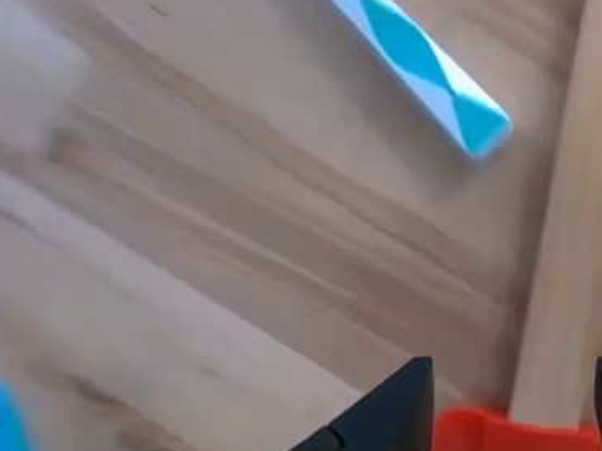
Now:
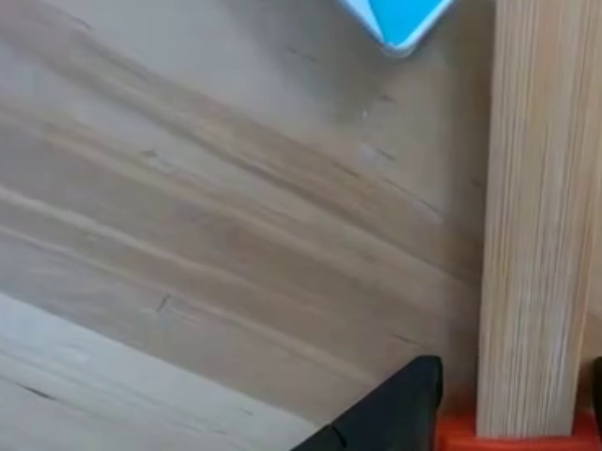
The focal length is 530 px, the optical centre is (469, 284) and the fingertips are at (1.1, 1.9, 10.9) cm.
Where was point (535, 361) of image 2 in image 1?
[558, 367]
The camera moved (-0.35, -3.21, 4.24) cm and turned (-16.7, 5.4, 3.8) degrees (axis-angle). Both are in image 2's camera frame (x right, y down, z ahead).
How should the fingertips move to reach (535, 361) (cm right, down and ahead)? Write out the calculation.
In image 1: (558, 367)
Lens distortion: small
Without the rotation = (558, 367) rotated by (16.7, -5.4, -3.8) degrees = (507, 207)
Shift in y = 207 - 361 = -154 px
Pixels from centre = 207 - 284 = -77 px
Depth = (focal length * move down - pixels from centre * move ahead) / shift = (530 * (-3.21) - (-77) * 4.24) / (-154) = (-1701.3 - (-326.48)) / (-154) = -1374.82 / (-154) = 8.9 cm
Right of the camera = (x - centre x) * depth / focal length = (535 - 469) * 8.9 / 530 = 1.1 cm
Down from the camera = (y - centre y) * depth / focal length = (361 - 284) * 8.9 / 530 = 1.3 cm
Offset = (right, down, depth) - fingertips = (1.1, 1.3, 8.9) - (1.1, 1.9, 10.9) = (0.0, -0.6, -2.0) cm
Between the fingers? maybe
